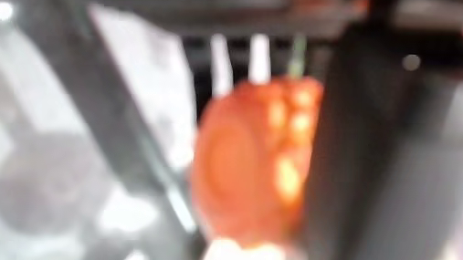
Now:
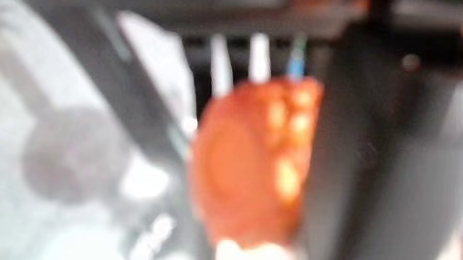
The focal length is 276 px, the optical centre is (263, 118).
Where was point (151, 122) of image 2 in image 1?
[135, 151]
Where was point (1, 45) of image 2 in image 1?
out of view
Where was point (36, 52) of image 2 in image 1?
[24, 75]
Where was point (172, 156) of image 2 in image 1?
[154, 187]
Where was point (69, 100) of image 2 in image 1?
[52, 125]
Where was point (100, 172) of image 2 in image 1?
[76, 203]
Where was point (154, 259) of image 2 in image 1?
out of view
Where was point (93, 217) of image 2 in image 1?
[63, 252]
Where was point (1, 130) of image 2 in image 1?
out of view
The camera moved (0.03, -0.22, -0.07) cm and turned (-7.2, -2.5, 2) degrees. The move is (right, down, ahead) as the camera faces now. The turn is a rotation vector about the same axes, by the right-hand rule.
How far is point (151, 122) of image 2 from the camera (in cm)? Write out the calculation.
Same point in image 1: (135, 151)
Lens distortion: small
With the camera's turn undone = (135, 151) rotated by (7.2, 2.5, -2) degrees = (151, 120)
Shift in y = 120 - 122 = -2 px, too small to triangulate
Depth ~ 33.1 cm
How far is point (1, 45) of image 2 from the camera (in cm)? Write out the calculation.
Same point in image 1: out of view, so can't triangulate
Depth ~ 23.1 cm
